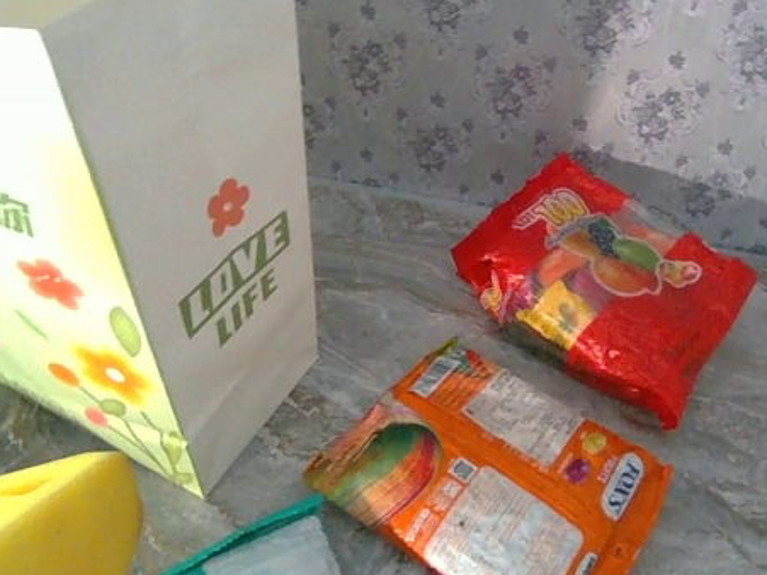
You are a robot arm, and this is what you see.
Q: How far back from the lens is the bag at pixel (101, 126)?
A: The bag appears at a camera distance of 21.0 cm.
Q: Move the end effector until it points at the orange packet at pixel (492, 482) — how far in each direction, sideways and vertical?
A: The horizontal and vertical correction to target the orange packet at pixel (492, 482) is 1.7 cm to the right and 19.6 cm down.
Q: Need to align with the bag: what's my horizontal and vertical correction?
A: Pointing the fingers straight at the bag calls for a shift of 11.5 cm to the left and 1.2 cm up.
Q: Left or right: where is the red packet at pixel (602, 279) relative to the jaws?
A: Relative to my fingers, the red packet at pixel (602, 279) is on my right.
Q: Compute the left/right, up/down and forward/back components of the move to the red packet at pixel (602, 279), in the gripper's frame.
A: The TCP reaches the red packet at pixel (602, 279) after a tool-frame translation of 9.1 cm to the right, 13.7 cm down and 29.8 cm forward.
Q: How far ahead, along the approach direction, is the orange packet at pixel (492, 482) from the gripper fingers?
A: In the pointing direction, the distance still to close between the jaws and the orange packet at pixel (492, 482) is 18.8 cm.
